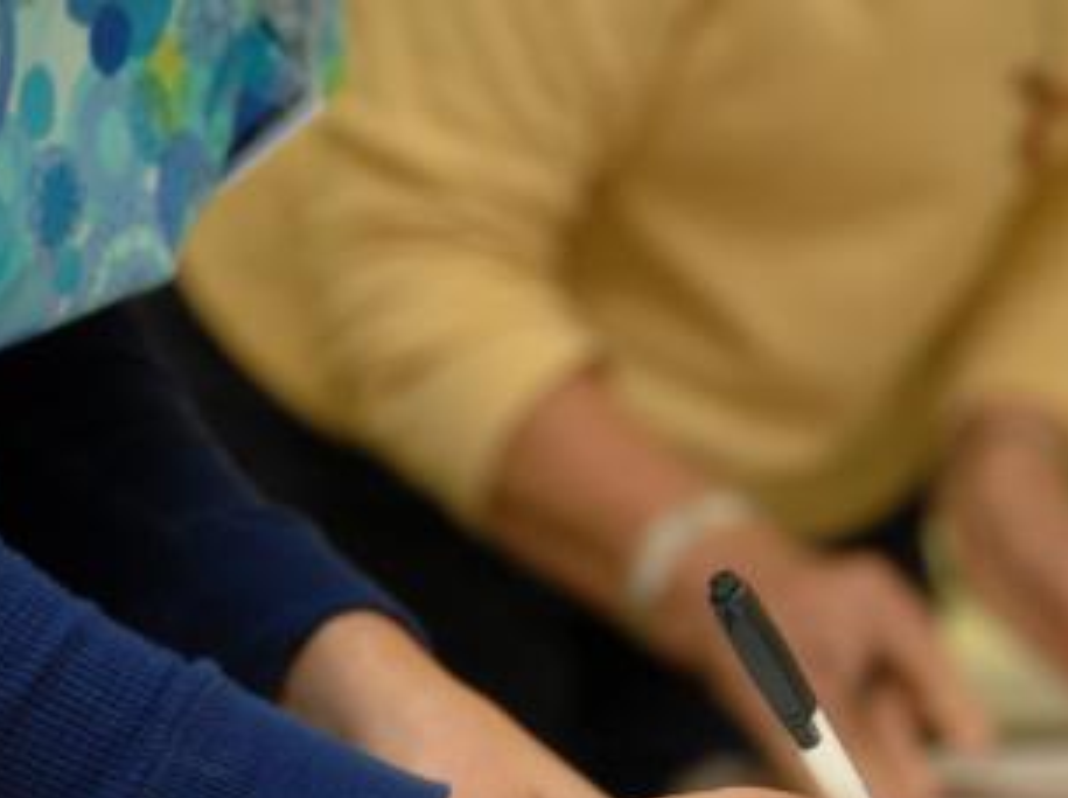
Query: The black pen near (807, 726) — depth? Round it.
Result: 1.0 m
Query: From where the camera stands, is the white wristband near (674, 547) or the spot at (106, 400) closer?
Result: the spot at (106, 400)
Query: More than 0.9 m between the camera and the spot at (670, 176)? (yes/no)
Result: yes
Query: So how far away from us is the spot at (78, 463) in this picture? Round it.
Result: 1.2 m
Query: depth of the spot at (141, 425)
Round it.
Result: 1.2 m
Query: Please compute the straight-line distance between the black pen near (807, 726) and the white wristband near (674, 547). Round it.
Result: 0.8 m
Query: how far away is the spot at (78, 463) from the spot at (670, 176)
Round it.
Result: 0.7 m
